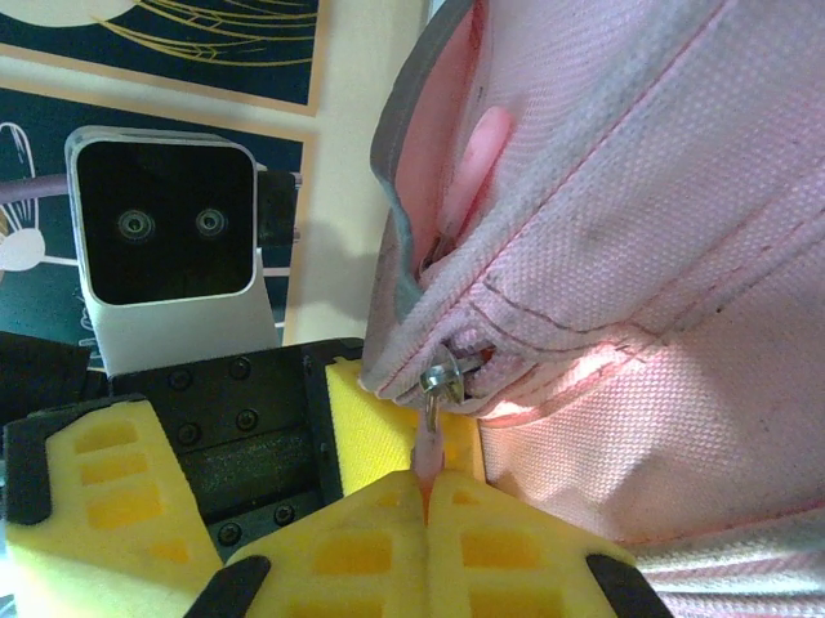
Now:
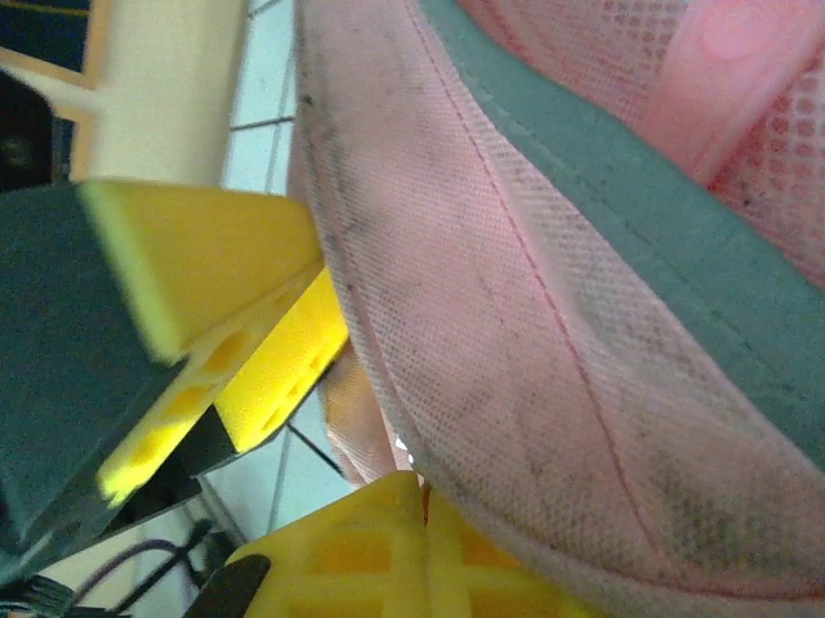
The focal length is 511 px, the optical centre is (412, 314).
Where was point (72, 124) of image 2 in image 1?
[301, 144]
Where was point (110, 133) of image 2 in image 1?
[325, 147]
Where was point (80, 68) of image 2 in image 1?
[306, 102]
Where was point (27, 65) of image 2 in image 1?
[274, 105]
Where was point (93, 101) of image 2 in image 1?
[314, 124]
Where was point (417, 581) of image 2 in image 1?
on the gripper
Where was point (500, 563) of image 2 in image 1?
on the gripper
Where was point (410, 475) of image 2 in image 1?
on the gripper
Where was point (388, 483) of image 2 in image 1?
on the gripper
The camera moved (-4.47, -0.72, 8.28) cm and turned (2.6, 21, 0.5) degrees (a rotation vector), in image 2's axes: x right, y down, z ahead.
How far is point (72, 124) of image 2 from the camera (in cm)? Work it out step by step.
Same point in image 1: (301, 144)
Lens distortion: small
With the camera's turn undone = (301, 144) rotated by (-2.6, -21, -0.5) degrees = (79, 146)
Disparity in y = 146 - 124 = 22 px
Pixels from centre = 146 - 314 = -168 px
Depth = (focal length × move down - pixels from centre × move ahead) / disparity = (511 × (-0.72) - (-168) × 8.28) / 22 = (-367.92 - (-1391.04)) / 22 = 1023.12 / 22 = 46.5 cm
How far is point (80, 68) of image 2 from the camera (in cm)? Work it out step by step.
Same point in image 1: (306, 102)
Lens distortion: small
With the camera's turn undone = (306, 102) rotated by (-2.6, -21, -0.5) degrees = (86, 99)
Disparity in y = 99 - 68 = 31 px
Pixels from centre = 99 - 314 = -215 px
Depth = (focal length × move down - pixels from centre × move ahead) / disparity = (511 × (-0.72) - (-215) × 8.28) / 31 = (-367.92 - (-1780.2)) / 31 = 1412.28 / 31 = 45.6 cm
